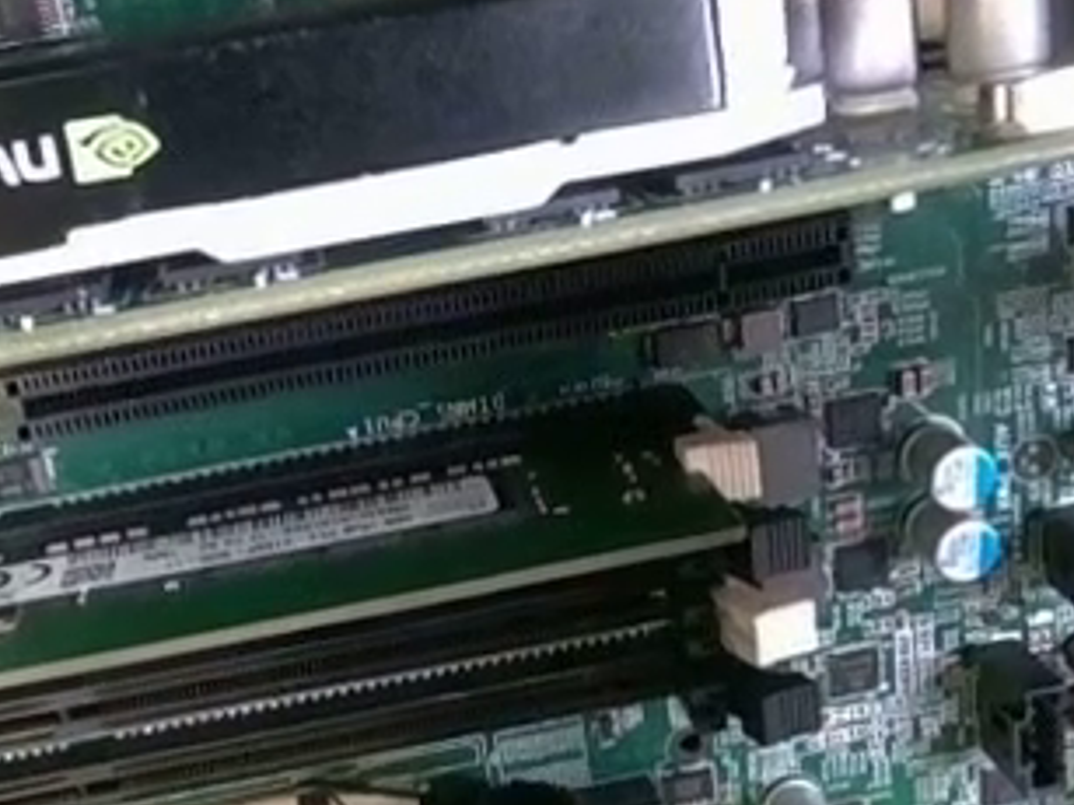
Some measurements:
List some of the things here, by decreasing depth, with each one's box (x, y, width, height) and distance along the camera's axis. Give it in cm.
- silver capacitor: [899, 500, 109, 84]; 15.7 cm
- black PCIe slot: [3, 214, 851, 227]; 14.4 cm

